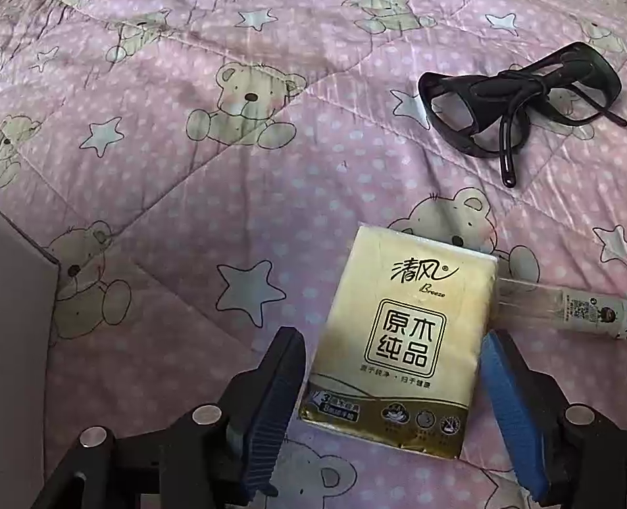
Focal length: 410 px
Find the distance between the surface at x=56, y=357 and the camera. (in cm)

I'd estimate 15.4 cm.

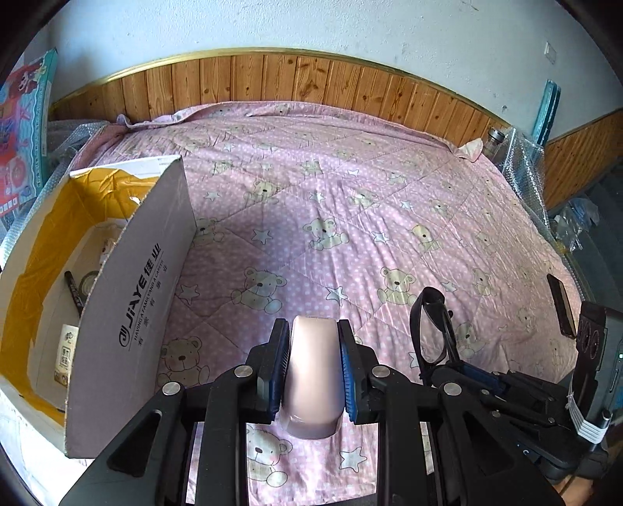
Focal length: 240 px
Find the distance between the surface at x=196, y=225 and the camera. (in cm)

I'd estimate 32.0 cm.

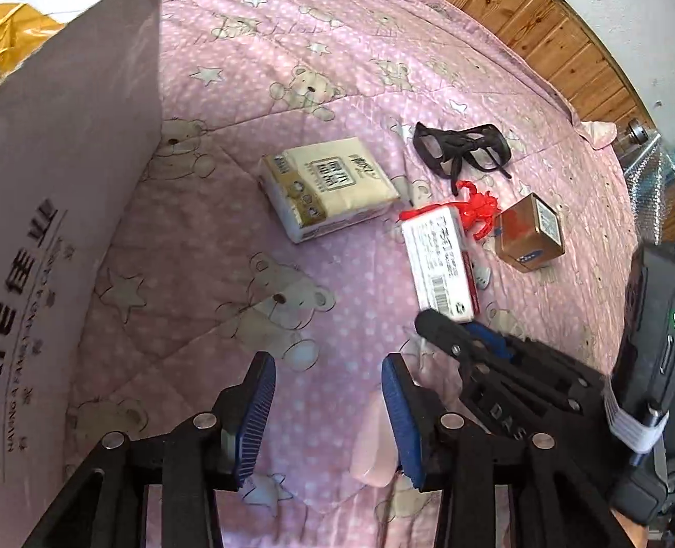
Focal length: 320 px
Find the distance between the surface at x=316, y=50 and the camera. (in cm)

I'd estimate 26.7 cm.

